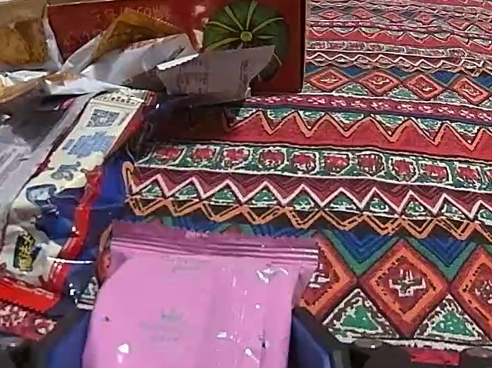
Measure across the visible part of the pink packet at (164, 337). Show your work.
Real size ≈ 4.9 cm
Edges: (90, 325), (287, 359)
Size in the image = √((287 - 90)² + (359 - 325)²) = 200 px
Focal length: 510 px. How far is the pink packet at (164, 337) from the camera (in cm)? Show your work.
Depth = focal length × real size / size in the image = 510 × 4.9 / 200 = 12.5 cm
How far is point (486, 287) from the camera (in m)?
0.170
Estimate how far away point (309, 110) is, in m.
0.308
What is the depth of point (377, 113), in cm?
30.0
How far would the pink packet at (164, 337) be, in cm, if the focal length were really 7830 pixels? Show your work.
Depth = focal length × real size / size in the image = 7830 × 4.9 / 200 = 191.8 cm
